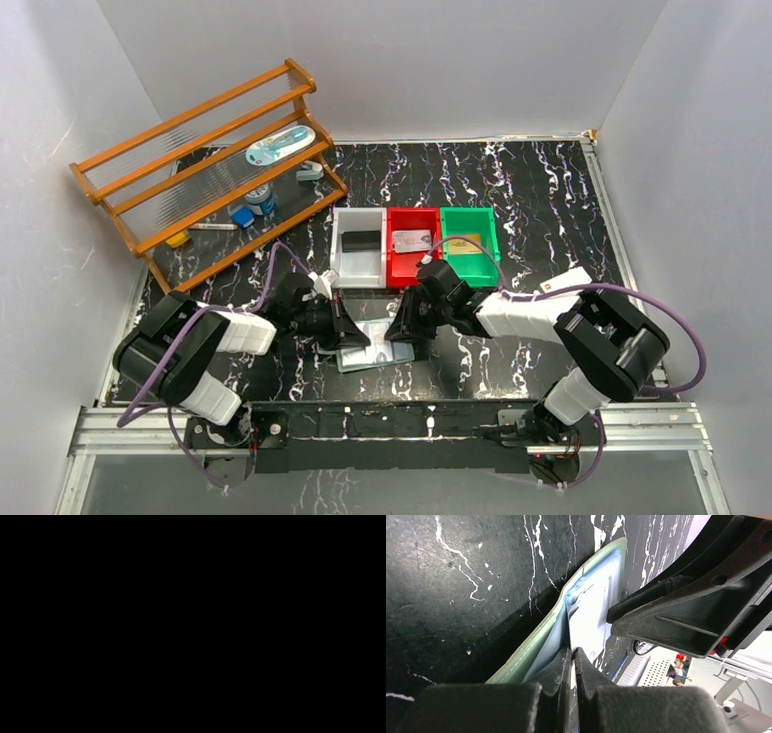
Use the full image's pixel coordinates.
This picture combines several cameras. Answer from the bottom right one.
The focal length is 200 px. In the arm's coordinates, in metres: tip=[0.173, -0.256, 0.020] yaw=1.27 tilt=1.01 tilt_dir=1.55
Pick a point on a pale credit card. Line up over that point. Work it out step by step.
Pale credit card: pixel (590, 619)
Spot straight below the gripper: (563, 645)
Gap right in the image ≈ 0.022 m
Gap up in the image ≈ 0.015 m
Image right, in the arm's axes = (cos(yaw), sin(yaw)) = (cos(1.27), sin(1.27)) = (0.296, 0.955)
Image up, in the arm's axes = (-sin(yaw), cos(yaw)) = (-0.955, 0.296)
Move = gap right × image right + gap up × image up = 0.022 × (0.296, 0.955) + 0.015 × (-0.955, 0.296) = (-0.008, 0.025) m
New position = tip + move = (0.173, -0.256) + (-0.008, 0.025) = (0.165, -0.231) m
Distance to move = √((-0.008)² + 0.025²) = 0.026 m
Lined up to begin with (within 0.02 m)? 0.026 ≥ 0.02, so no
